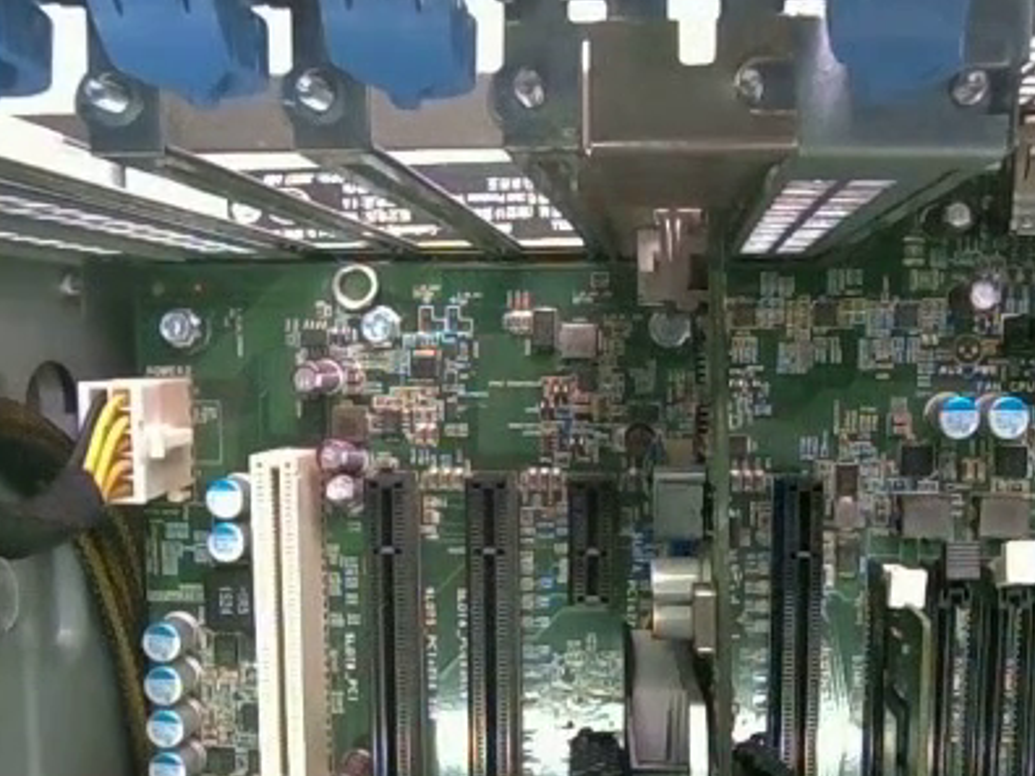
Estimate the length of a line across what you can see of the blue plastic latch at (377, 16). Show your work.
Physical span ≈ 1.2 cm
Opposite edges: (322, 24), (467, 5)
Apparent span = √((467 − 322)² + (24 − 5)²) = 146 px
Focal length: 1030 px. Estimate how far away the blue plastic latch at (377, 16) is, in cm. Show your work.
Depth = focal length × physical span ÷ apparent span = 1030 × 1.2 ÷ 146 = 8.5 cm
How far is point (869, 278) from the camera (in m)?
0.203
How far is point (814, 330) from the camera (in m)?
0.204
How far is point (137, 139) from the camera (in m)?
0.100
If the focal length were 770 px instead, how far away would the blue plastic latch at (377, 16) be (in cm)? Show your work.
Depth = focal length × physical span ÷ apparent span = 770 × 1.2 ÷ 146 = 6.3 cm
